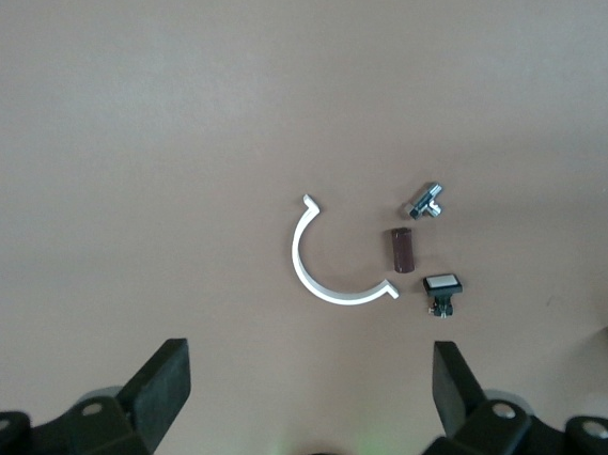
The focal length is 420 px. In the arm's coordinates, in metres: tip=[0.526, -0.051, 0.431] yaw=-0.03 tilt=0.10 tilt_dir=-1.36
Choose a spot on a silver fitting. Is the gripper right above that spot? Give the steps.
Silver fitting: pixel (424, 203)
Going straight down, the gripper lands at: (322, 195)
Error right in the image ~ 0.142 m
Error up in the image ~ -0.012 m
Image right, in the arm's axes = (cos(yaw), sin(yaw)) = (cos(-0.03), sin(-0.03)) = (1.000, -0.030)
Image up, in the arm's axes = (-sin(yaw), cos(yaw)) = (0.030, 1.000)
Move = error right * image right + error up * image up = 0.142 * (1.000, -0.030) + (-0.012) * (0.030, 1.000) = (0.142, -0.016) m
Goal = tip + move = (0.526, -0.051) + (0.142, -0.016) = (0.668, -0.067) m
Distance to move = sqrt(0.142**2 + (-0.016)**2) = 0.143 m
Lined up (within 0.02 m)? 0.143 >= 0.02, so no
